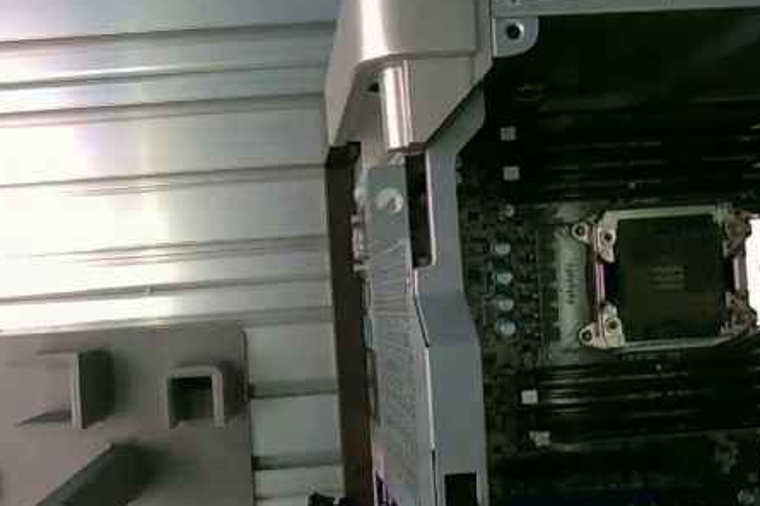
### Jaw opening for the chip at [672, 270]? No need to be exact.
About 2in across.

